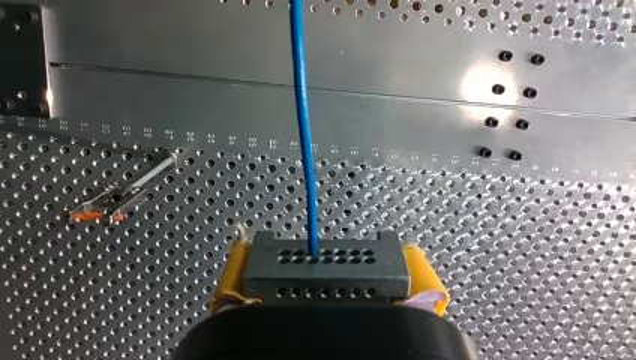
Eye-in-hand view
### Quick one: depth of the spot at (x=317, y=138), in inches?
17.3in

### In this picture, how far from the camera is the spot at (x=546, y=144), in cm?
44.2cm

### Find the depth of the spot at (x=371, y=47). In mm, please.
413mm

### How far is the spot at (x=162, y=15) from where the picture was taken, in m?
0.404m

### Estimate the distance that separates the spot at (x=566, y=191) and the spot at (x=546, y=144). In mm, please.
55mm

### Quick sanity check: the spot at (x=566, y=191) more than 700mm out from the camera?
No

